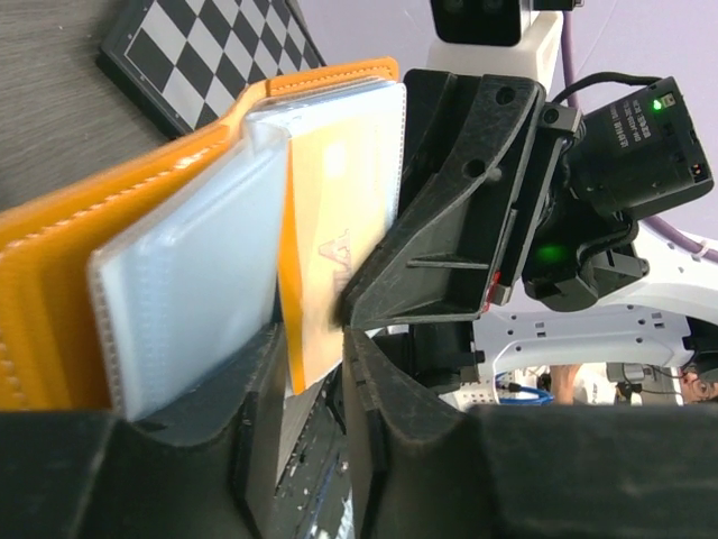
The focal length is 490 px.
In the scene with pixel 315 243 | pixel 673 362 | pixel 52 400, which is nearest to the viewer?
pixel 52 400

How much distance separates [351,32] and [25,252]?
70.0 centimetres

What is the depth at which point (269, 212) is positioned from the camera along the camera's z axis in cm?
11.6

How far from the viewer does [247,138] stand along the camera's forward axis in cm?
11.0

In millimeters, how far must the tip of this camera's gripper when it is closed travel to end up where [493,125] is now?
110

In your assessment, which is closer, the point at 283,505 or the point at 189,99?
the point at 189,99

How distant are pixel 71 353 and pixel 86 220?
0.077ft

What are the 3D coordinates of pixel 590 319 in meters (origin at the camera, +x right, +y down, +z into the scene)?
(0.231, 0.050, 0.505)

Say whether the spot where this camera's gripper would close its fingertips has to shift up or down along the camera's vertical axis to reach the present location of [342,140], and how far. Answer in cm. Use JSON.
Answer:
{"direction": "up", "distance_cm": 5.5}

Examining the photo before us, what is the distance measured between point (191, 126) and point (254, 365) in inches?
12.41

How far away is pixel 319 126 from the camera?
0.124m

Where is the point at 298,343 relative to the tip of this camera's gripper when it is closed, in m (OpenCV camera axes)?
(-0.003, 0.004, 0.001)

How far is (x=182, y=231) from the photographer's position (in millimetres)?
85

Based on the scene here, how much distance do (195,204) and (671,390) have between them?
42.38 inches

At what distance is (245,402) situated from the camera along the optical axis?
8.3 centimetres

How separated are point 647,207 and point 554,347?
0.250 meters

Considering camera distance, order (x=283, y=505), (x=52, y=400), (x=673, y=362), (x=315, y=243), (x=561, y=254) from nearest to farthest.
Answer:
(x=52, y=400) < (x=315, y=243) < (x=561, y=254) < (x=283, y=505) < (x=673, y=362)

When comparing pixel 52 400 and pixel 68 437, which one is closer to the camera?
pixel 68 437

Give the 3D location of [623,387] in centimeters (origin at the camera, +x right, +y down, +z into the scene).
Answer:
(54.6, 24.6, 104.6)

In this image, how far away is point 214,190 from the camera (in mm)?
94

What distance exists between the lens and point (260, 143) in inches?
4.33

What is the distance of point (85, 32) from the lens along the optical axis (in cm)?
31.4

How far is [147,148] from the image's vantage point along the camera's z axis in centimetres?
34.7

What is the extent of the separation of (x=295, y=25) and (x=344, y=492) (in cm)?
54.1

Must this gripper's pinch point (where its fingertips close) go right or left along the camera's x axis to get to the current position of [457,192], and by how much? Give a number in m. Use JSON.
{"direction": "right", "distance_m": 0.052}

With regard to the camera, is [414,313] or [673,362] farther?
[673,362]

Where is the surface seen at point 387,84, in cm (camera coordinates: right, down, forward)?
(0.8, -5.7, 15.0)
